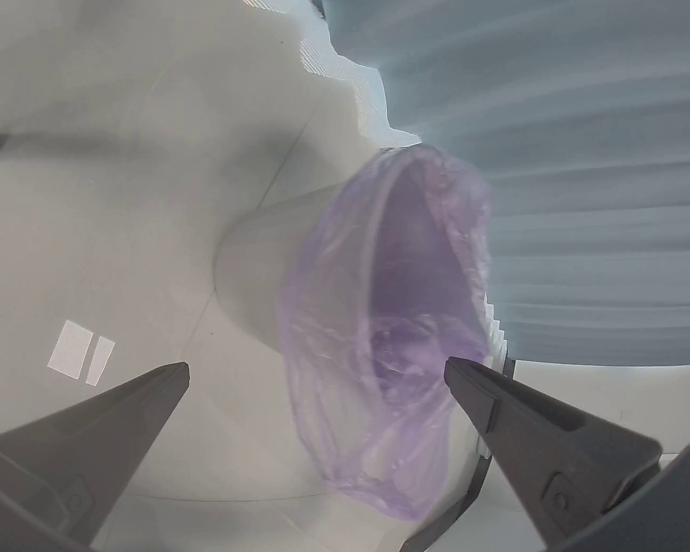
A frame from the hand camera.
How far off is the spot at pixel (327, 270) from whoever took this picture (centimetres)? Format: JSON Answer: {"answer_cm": 15.8}
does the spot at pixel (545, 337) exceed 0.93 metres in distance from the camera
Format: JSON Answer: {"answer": true}
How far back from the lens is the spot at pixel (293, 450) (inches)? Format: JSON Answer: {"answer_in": 16.5}
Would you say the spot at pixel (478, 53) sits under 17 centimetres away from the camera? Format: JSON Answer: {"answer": false}
